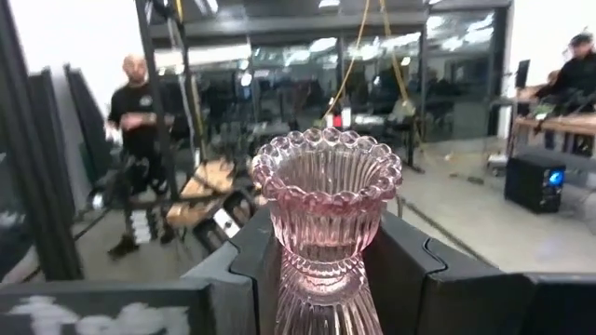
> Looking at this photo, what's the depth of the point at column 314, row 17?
413.1 cm
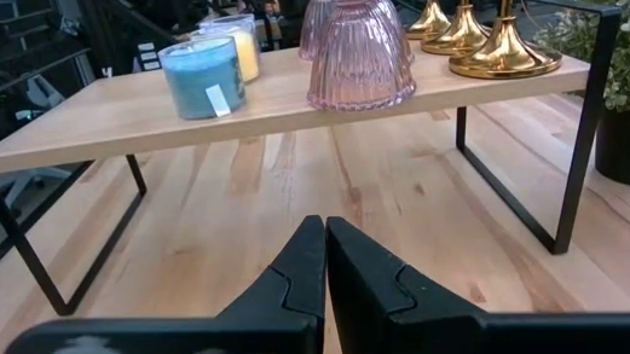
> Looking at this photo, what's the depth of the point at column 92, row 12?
63.8 cm
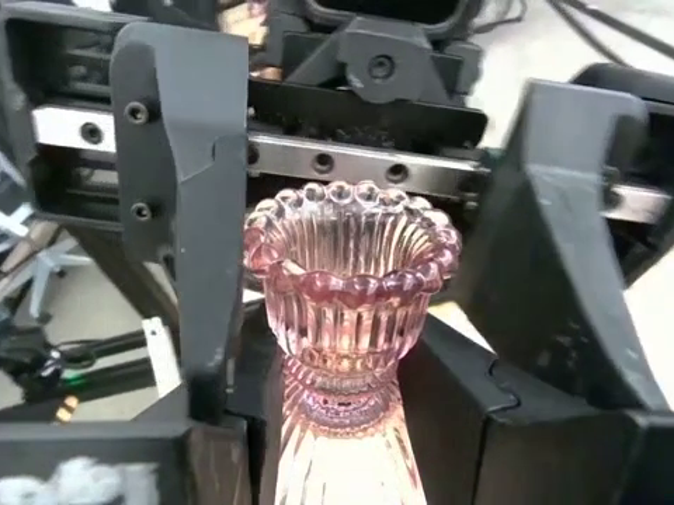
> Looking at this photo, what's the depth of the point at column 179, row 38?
9.3 cm
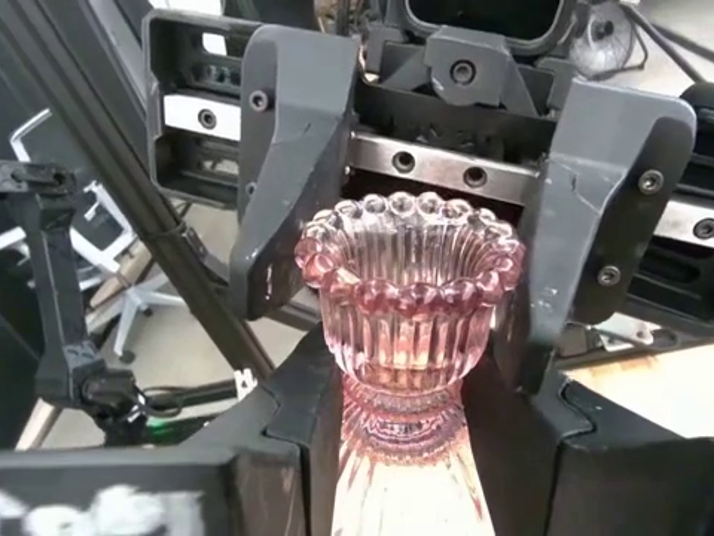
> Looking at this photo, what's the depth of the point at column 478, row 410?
9.1 cm
